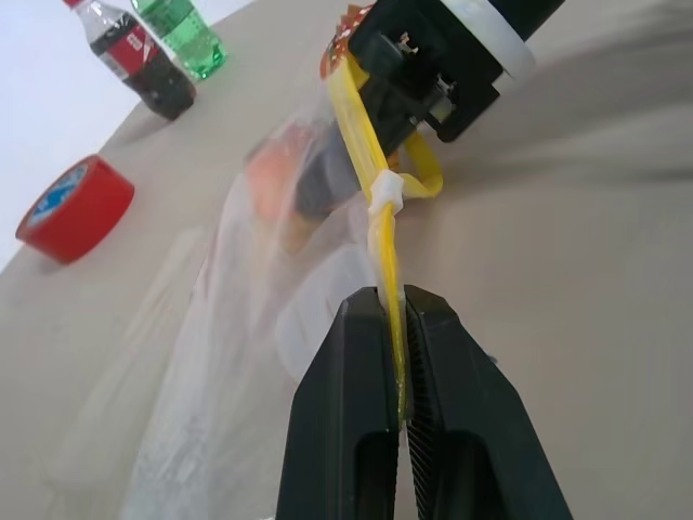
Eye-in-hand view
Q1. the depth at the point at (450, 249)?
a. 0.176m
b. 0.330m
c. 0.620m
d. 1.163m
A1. a.

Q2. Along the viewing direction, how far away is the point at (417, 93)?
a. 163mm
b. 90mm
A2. a.

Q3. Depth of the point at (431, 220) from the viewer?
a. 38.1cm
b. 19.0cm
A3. b.

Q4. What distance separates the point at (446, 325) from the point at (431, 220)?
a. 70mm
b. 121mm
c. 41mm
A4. b.

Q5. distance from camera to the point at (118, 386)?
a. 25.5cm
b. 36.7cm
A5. a.

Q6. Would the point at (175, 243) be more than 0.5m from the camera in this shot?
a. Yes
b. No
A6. b.

